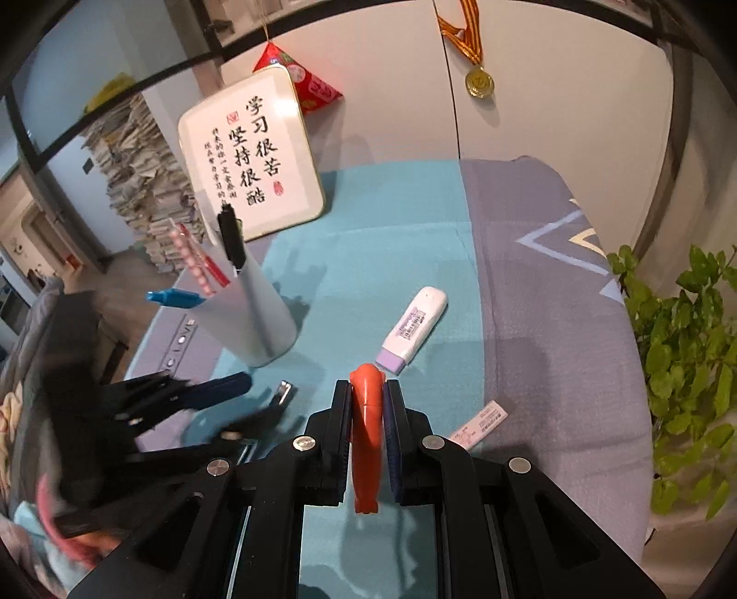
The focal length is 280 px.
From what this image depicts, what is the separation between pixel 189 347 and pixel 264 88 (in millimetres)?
350

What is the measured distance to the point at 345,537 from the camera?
0.479 ft

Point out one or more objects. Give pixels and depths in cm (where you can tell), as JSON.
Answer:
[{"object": "framed calligraphy board", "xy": [251, 161], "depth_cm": 32.5}, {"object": "green plant", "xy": [687, 350]}]

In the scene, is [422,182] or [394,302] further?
[422,182]

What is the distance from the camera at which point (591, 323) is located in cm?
18.9

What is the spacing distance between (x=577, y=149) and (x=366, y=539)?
73.1 cm

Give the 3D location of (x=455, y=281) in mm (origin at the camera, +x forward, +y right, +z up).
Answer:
(251, 82, 31)

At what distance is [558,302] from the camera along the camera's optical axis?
21.0 cm

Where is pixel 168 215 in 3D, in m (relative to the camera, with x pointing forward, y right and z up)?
(1.000, -0.893, 0.449)

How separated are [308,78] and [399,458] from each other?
613 millimetres

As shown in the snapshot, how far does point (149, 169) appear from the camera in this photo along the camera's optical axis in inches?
30.76

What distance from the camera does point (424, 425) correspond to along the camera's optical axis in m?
0.091

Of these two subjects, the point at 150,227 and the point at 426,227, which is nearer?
the point at 426,227

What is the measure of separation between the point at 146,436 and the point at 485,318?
1.205 feet

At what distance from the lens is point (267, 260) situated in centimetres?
34.0

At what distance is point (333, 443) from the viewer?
0.268ft

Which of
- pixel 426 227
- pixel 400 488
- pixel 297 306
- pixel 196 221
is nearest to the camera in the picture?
pixel 400 488

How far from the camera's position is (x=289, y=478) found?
64 mm
